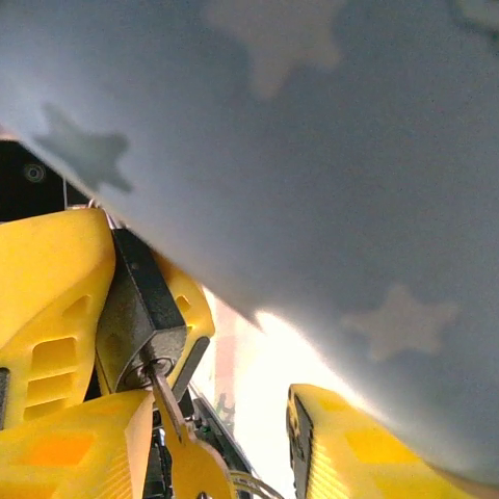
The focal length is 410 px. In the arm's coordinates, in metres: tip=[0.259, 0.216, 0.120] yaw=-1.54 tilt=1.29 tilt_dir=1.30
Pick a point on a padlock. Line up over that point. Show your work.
Padlock: pixel (133, 313)
Going straight down, the gripper lands at: (215, 404)
Offset right in the picture ≈ 0.003 m
Offset up in the picture ≈ 0.024 m
Picture right, in the arm's axes = (cos(yaw), sin(yaw)) = (cos(-1.54), sin(-1.54)) = (0.031, -1.000)
Picture up, in the arm's axes = (-sin(yaw), cos(yaw)) = (1.000, 0.031)
Move = offset right · picture right + offset up · picture up = 0.003 · (0.031, -1.000) + 0.024 · (1.000, 0.031) = (0.024, -0.002) m
New position = tip + move = (0.259, 0.216) + (0.024, -0.002) = (0.283, 0.214) m
Distance to move = √(0.024² + (-0.002)²) = 0.024 m
Lined up already (within 0.02 m)? 0.024 ≥ 0.02, so no
